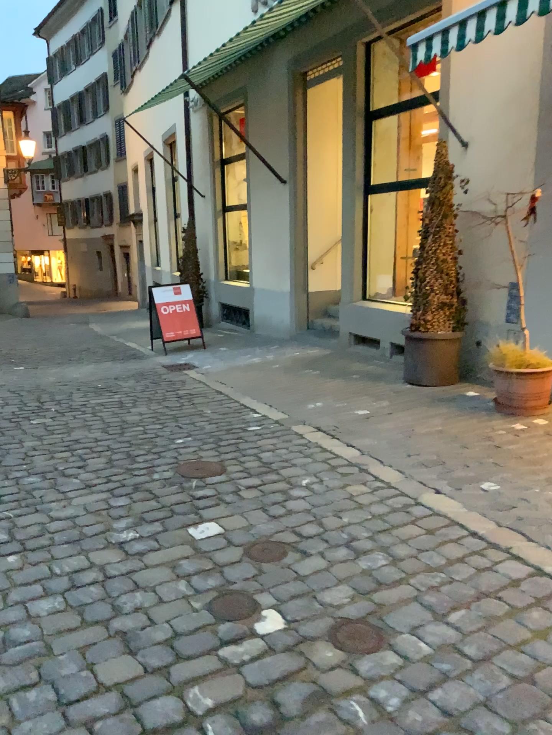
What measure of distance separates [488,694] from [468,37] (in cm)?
348

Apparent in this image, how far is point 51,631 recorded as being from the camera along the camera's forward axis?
7.09 ft

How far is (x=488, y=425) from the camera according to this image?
173 inches

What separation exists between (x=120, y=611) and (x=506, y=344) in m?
3.50

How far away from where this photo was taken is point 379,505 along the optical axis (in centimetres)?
321

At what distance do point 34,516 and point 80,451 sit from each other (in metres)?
1.05

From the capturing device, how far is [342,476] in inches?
143

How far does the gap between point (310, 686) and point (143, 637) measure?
617 millimetres

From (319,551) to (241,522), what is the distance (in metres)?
0.47

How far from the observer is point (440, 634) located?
214cm

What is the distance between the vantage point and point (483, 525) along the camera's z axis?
2926 mm

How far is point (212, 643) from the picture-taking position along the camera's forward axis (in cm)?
210

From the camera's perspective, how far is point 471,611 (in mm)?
2271

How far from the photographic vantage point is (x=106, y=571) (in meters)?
2.56

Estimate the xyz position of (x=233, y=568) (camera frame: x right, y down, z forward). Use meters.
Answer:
(-0.18, 0.89, 2.60)

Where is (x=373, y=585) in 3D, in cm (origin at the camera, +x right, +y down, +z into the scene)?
(40, 91, 246)

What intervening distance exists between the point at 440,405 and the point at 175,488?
2449 millimetres

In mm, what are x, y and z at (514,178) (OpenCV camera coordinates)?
(1670, -1265, 4246)
